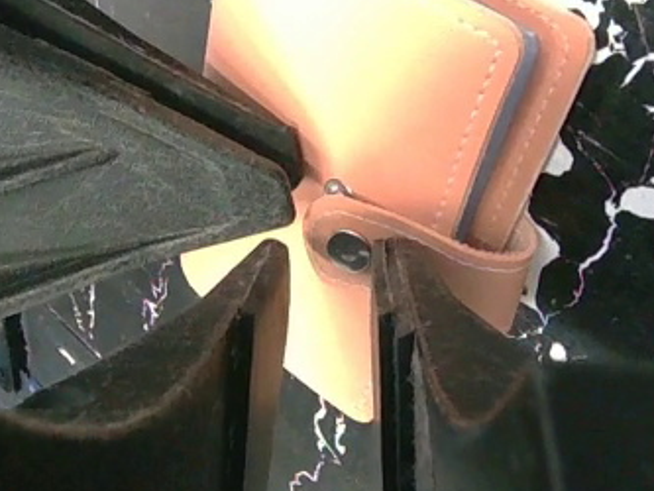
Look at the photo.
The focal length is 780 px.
what's the real distance point (436, 81) to point (112, 189)
No need to be exact.
6 centimetres
Okay, how far behind point (256, 362) does point (376, 248) sit? No need to be exact.
4 centimetres
Is point (436, 81) farther from the camera than point (370, 201)? (yes/no)
No
If I'm looking through this camera, how far away is point (291, 136)? No need to be exact.
15 centimetres
Next, the distance between point (327, 156) and point (256, 362). No need to be exact.
6 centimetres
